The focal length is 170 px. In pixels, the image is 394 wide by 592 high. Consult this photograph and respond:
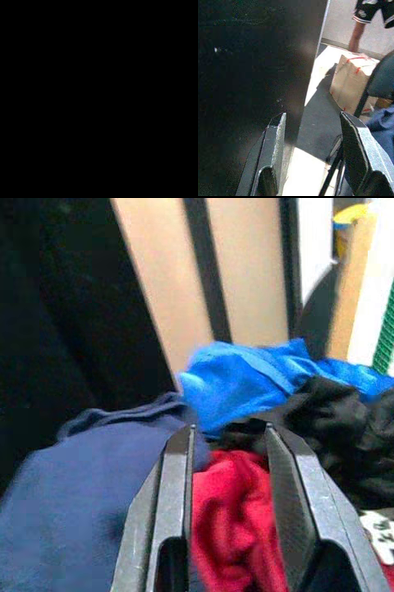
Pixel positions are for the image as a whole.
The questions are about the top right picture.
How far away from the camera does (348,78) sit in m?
1.05

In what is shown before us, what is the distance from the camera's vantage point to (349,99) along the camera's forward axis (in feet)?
3.47

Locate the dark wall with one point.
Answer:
[221, 61]

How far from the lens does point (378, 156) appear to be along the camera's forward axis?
71 millimetres

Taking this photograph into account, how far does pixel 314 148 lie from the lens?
897 mm

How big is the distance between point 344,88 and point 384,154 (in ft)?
3.50

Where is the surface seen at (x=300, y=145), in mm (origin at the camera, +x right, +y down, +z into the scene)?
(28, 253, 894)

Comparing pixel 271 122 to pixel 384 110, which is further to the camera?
pixel 384 110

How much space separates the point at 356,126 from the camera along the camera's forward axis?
86 millimetres

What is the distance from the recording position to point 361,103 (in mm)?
539

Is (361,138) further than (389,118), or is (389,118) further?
(389,118)

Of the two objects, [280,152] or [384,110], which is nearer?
[280,152]

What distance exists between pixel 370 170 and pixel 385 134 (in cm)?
18.2

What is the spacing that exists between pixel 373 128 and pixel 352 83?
0.82m

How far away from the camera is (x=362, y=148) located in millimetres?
75

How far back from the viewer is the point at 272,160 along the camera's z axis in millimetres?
70

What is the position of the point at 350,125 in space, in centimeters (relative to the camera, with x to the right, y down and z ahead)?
(2.9, 1.5, 9.1)

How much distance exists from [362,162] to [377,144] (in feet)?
0.04
